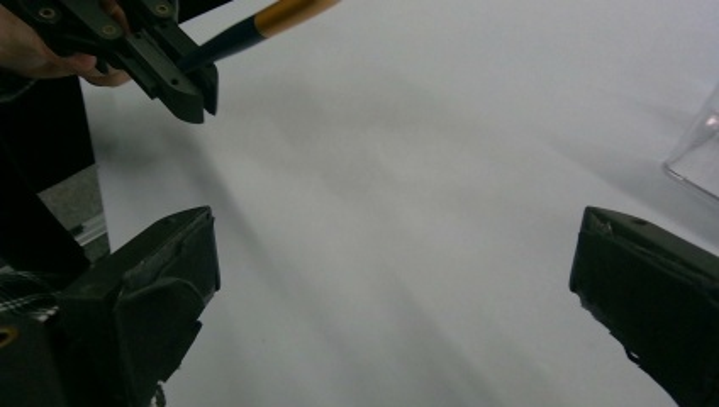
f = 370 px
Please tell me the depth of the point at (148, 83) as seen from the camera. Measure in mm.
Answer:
161 mm.
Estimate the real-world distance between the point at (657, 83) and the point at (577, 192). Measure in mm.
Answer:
111 mm.
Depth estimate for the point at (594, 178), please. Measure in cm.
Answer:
20.9 cm.
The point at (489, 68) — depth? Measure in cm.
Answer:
28.5 cm.
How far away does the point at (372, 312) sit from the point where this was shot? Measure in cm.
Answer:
18.9 cm.
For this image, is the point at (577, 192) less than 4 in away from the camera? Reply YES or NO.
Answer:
NO.
